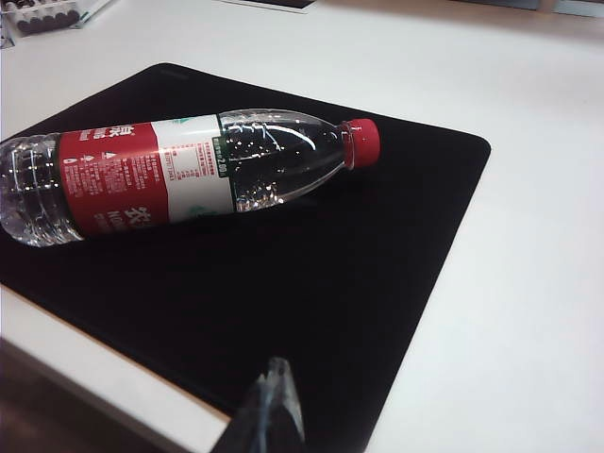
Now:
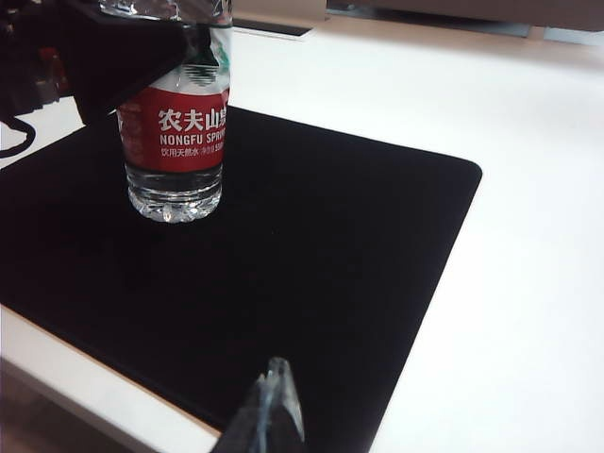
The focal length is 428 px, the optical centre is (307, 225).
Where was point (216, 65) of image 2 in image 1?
moved
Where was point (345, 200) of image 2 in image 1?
[351, 181]
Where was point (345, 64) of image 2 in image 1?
[349, 38]
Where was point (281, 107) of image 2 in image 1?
[284, 83]
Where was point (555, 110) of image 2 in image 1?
[564, 87]
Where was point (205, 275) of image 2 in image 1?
[210, 258]
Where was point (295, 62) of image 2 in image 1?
[297, 36]
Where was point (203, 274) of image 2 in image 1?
[208, 257]
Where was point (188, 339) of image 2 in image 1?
[195, 323]
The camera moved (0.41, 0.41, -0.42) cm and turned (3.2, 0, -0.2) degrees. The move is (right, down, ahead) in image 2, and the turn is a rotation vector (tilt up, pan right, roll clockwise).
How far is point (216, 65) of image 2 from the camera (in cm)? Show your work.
Same point in image 1: it moved, so can't triangulate
Depth ≈ 24.7 cm
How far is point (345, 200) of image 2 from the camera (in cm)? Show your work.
Same point in image 1: (351, 181)
Lens distortion: small
Without the rotation = (351, 181) rotated by (-3.2, 0, 0.2) degrees = (351, 205)
Shift in x = 351 − 345 = 6 px, too small to triangulate
Depth ≈ 32.5 cm
